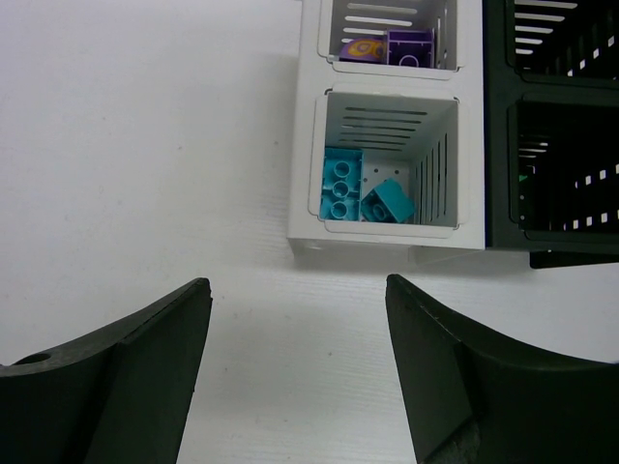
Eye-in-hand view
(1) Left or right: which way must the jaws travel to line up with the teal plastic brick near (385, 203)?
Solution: Pretty sure it's right.
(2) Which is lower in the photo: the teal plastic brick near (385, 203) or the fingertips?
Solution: In the photo, the fingertips appear lower than the teal plastic brick near (385, 203).
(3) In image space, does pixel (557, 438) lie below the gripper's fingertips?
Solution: Yes.
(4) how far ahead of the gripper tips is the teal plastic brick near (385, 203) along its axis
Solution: 114 mm ahead.
